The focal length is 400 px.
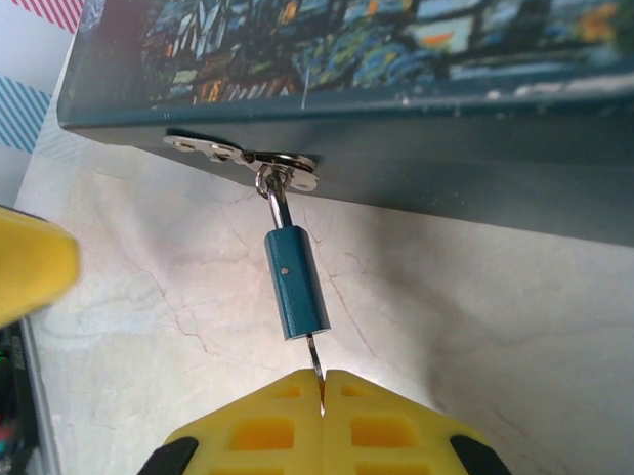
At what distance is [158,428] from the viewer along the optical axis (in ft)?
0.627

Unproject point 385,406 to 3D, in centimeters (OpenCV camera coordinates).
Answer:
(1.2, 3.1, 7.3)

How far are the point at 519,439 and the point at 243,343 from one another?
4.09 inches

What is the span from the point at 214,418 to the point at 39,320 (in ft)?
1.210

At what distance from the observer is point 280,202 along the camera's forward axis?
9.5 centimetres

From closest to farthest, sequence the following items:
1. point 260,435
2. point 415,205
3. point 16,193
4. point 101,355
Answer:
point 260,435 → point 415,205 → point 101,355 → point 16,193

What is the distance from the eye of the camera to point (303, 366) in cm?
13.8

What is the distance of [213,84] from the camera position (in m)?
0.076

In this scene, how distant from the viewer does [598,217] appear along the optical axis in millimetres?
71

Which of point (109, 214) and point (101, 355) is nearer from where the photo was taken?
point (101, 355)

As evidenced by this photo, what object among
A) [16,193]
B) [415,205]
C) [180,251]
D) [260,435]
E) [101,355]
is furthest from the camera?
[16,193]

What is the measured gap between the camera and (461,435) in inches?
2.49

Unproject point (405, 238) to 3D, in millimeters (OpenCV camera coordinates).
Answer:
(26, 0, 121)

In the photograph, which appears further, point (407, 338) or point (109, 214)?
point (109, 214)

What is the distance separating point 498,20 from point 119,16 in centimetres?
10.5

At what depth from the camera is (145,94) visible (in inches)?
3.61

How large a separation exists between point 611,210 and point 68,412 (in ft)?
1.059

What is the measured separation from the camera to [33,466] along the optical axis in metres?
0.292

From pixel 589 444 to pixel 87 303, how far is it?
0.976 ft

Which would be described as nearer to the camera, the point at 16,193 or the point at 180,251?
the point at 180,251

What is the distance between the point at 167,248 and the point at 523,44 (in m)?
0.207

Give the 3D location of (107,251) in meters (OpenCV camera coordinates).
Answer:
(-0.146, 0.010, 0.278)

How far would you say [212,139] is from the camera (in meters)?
0.090
